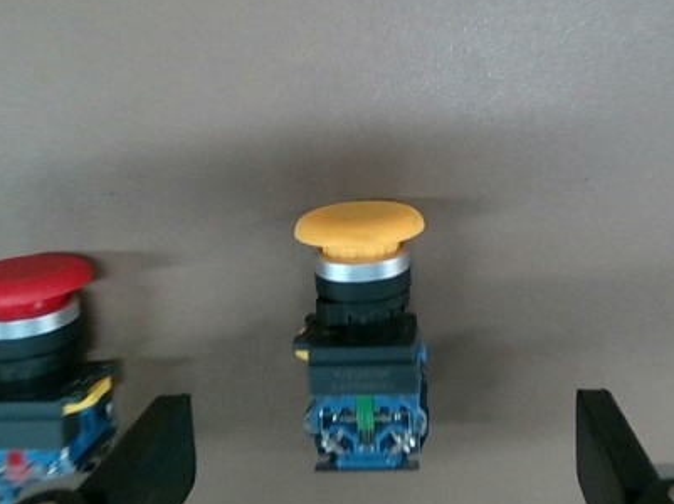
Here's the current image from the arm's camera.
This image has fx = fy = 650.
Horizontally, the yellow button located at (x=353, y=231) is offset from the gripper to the left.
